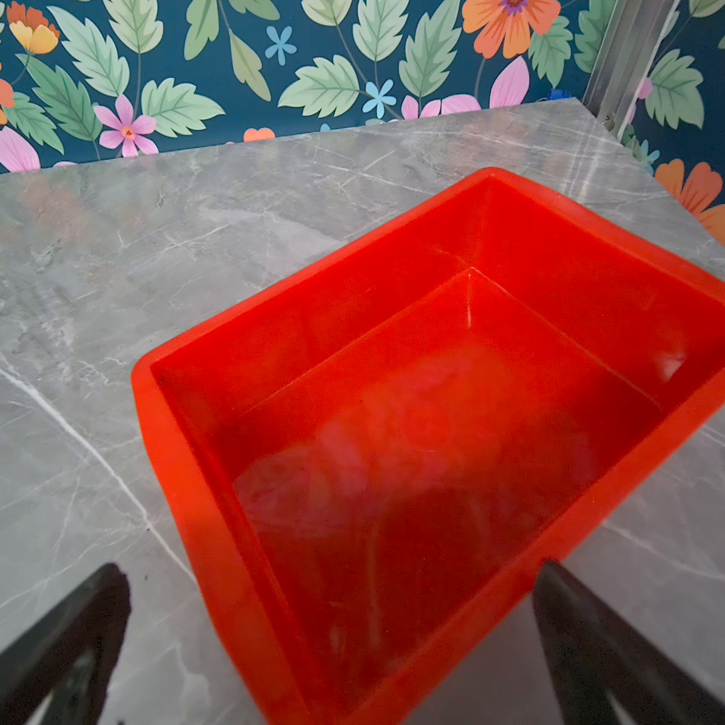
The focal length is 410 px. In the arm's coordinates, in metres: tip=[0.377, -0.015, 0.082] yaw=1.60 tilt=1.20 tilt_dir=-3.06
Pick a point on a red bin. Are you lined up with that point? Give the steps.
Red bin: at (460, 402)
Spot straight below the gripper: (329, 641)
Gap right in the image ≈ 0.065 m
Gap up in the image ≈ 0.088 m
Image right, in the arm's axes = (cos(yaw), sin(yaw)) = (cos(1.60), sin(1.60)) = (-0.029, 1.000)
Image up, in the arm's axes = (-sin(yaw), cos(yaw)) = (-1.000, -0.029)
Move = gap right × image right + gap up × image up = 0.065 × (-0.029, 1.000) + 0.088 × (-1.000, -0.029) = (-0.090, 0.062) m
Goal = tip + move = (0.377, -0.015) + (-0.090, 0.062) = (0.287, 0.047) m
Distance to move = √((-0.090)² + 0.062²) = 0.109 m
Lined up (within 0.02 m)? 0.109 ≥ 0.02, so no
